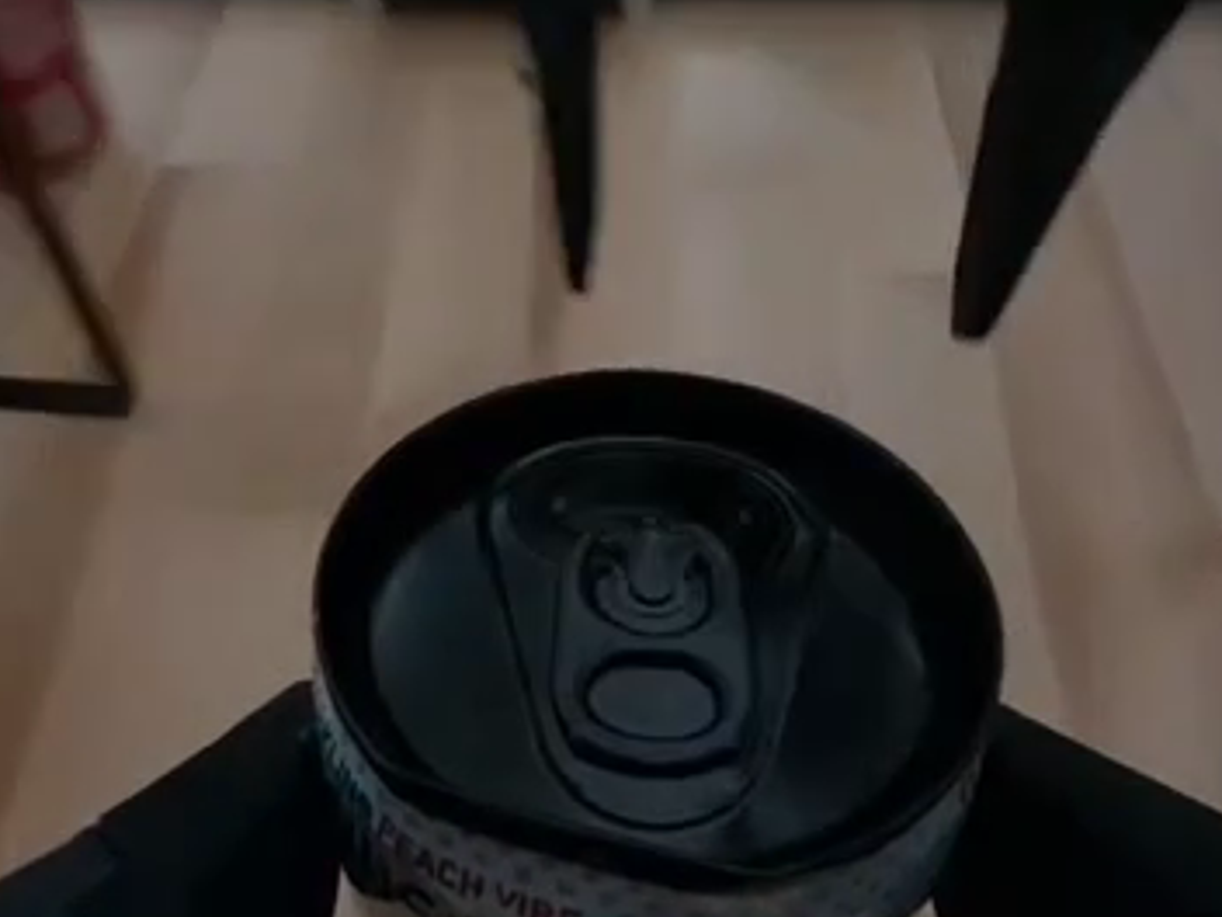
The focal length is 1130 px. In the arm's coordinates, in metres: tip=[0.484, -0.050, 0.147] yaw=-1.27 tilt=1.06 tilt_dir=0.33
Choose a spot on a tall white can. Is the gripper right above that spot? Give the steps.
Tall white can: at (647, 731)
Going straight down, the gripper lands at: (628, 745)
Offset right in the image ≈ 0.000 m
Offset up in the image ≈ -0.014 m
Image right, in the arm's axes = (cos(yaw), sin(yaw)) = (cos(-1.27), sin(-1.27)) = (0.296, -0.955)
Image up, in the arm's axes = (-sin(yaw), cos(yaw)) = (0.955, 0.296)
Move = offset right · image right + offset up · image up = 0.000 · (0.296, -0.955) + (-0.014) · (0.955, 0.296) = (-0.013, -0.004) m
Target = tip + move = (0.484, -0.050) + (-0.013, -0.004) = (0.471, -0.054) m
Length of the move = √((-0.013)² + (-0.004)²) = 0.014 m
Lined up (within 0.02 m)? 0.014 < 0.02, so yes
